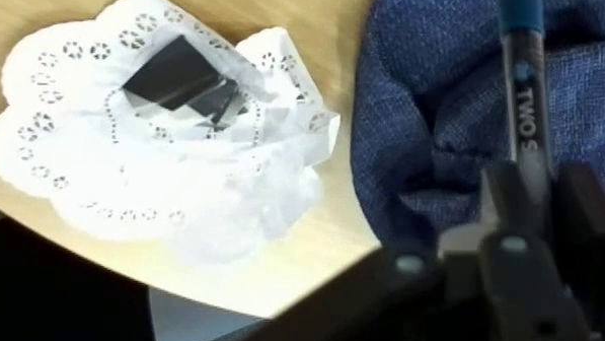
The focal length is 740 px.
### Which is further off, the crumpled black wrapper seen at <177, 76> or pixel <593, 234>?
The crumpled black wrapper seen at <177, 76>

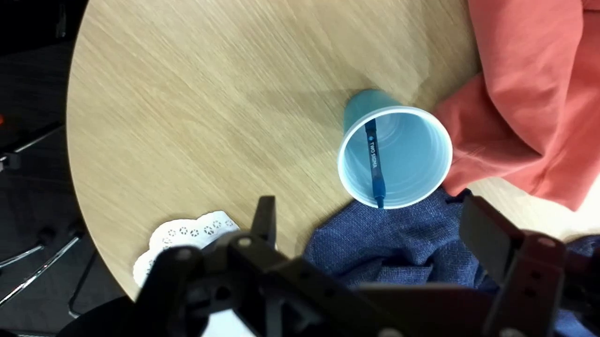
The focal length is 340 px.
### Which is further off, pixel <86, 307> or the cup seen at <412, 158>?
Pixel <86, 307>

